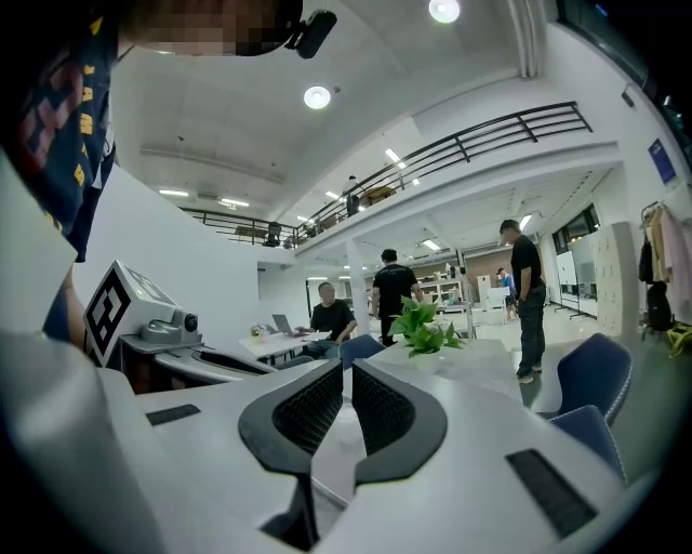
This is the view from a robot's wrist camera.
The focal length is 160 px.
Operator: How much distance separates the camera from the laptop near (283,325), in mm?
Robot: 1566 millimetres
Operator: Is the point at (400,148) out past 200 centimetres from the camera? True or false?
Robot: true
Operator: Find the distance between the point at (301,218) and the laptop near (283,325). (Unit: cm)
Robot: 767.3 centimetres
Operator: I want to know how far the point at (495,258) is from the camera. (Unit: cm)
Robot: 502.1 centimetres
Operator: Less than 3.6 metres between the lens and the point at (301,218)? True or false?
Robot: false
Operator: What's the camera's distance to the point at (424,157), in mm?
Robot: 2509 millimetres
